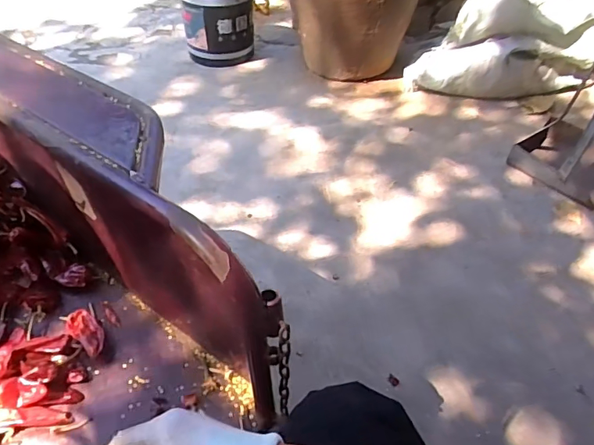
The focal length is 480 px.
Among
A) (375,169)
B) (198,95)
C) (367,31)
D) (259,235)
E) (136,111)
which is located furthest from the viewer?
(198,95)

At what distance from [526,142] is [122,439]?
1424mm

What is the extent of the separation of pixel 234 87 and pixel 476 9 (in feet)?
2.843

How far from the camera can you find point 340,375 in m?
0.955

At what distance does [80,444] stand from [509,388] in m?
0.830

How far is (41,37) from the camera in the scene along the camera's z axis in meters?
2.098

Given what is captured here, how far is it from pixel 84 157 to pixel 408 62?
62.22 inches

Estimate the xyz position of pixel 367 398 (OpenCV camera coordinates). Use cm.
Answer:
(6.5, 16.2, 43.7)

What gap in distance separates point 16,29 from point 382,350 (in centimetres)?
209.0

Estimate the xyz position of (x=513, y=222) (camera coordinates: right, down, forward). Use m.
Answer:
(0.575, 0.002, 1.283)

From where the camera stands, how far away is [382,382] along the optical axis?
95.3cm

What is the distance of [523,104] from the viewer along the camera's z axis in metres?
1.694

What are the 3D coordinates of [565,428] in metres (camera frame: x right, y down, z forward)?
(0.512, 0.394, 0.904)

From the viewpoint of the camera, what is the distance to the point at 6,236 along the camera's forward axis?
57.7 centimetres

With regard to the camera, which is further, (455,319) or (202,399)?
(455,319)

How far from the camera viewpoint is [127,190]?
14.82 inches

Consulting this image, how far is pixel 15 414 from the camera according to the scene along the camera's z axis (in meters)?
0.458

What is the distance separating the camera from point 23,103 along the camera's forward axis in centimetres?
47.6

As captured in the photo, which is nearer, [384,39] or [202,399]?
[202,399]

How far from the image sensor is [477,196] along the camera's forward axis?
4.321ft

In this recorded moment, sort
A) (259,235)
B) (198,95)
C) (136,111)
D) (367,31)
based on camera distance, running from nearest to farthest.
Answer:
(136,111) < (259,235) < (367,31) < (198,95)

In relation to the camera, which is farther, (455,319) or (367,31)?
(367,31)

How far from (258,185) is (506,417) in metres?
0.851
